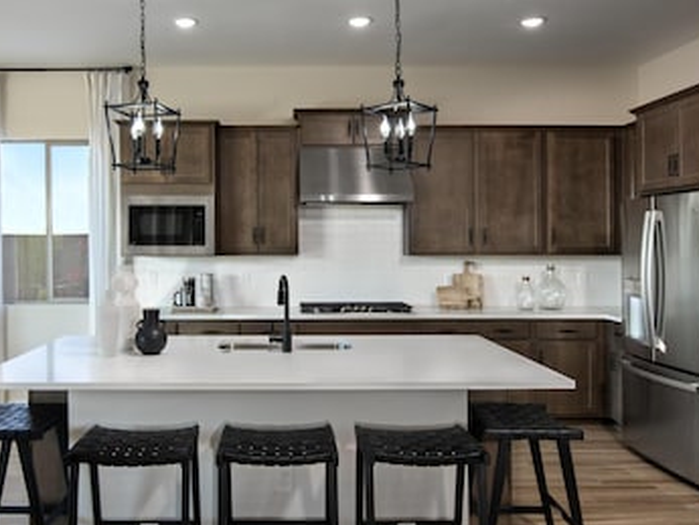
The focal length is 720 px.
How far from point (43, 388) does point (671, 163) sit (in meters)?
3.77

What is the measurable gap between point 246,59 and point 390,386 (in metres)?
3.80

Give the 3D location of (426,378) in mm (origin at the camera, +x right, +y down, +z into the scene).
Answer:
(272, 421, 2617)

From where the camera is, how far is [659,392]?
446 cm

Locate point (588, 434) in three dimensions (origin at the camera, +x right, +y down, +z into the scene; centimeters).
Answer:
(170, 124, 529)

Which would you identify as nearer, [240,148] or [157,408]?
[157,408]

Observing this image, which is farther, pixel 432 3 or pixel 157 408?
pixel 432 3

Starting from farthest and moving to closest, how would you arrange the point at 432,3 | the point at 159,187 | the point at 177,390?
the point at 159,187 > the point at 432,3 > the point at 177,390

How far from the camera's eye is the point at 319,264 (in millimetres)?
5896

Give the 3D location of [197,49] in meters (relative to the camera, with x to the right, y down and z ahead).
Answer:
(-1.13, -1.57, 5.28)

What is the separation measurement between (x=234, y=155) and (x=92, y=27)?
4.55ft

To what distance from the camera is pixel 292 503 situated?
2853 mm

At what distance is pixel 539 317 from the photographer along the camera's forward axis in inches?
214

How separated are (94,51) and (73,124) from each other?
2.44 ft

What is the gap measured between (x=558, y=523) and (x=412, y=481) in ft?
3.20

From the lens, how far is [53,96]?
5.72m

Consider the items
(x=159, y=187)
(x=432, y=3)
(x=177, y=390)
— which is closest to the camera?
(x=177, y=390)

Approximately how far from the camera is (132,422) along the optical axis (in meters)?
2.78

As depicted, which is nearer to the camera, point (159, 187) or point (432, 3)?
point (432, 3)

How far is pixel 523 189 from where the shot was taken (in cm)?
582

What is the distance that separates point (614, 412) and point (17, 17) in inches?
195

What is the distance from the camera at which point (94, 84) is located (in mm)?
5659

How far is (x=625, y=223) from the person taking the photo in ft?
17.0
